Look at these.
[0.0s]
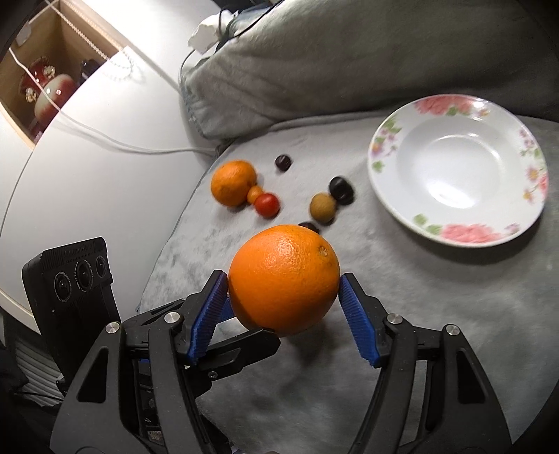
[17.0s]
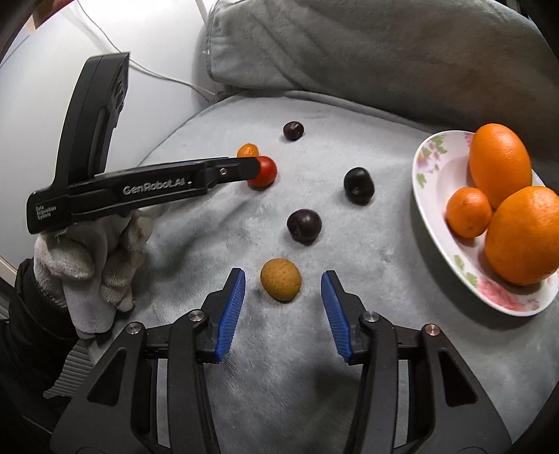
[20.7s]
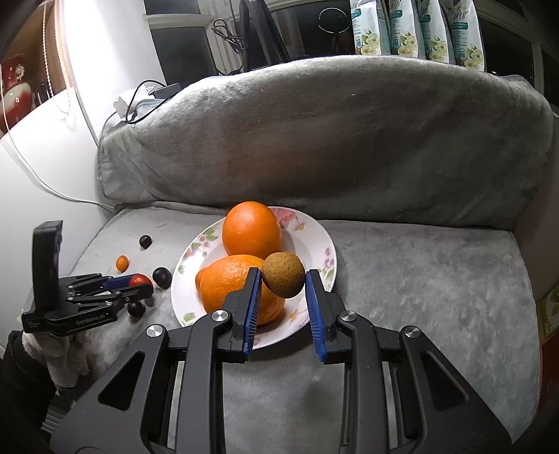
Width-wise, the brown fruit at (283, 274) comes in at 2 cm.
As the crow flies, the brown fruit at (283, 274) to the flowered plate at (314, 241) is 12 cm.
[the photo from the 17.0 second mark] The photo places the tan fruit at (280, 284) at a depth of 12 cm.
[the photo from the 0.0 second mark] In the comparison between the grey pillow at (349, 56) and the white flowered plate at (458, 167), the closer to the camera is the white flowered plate.
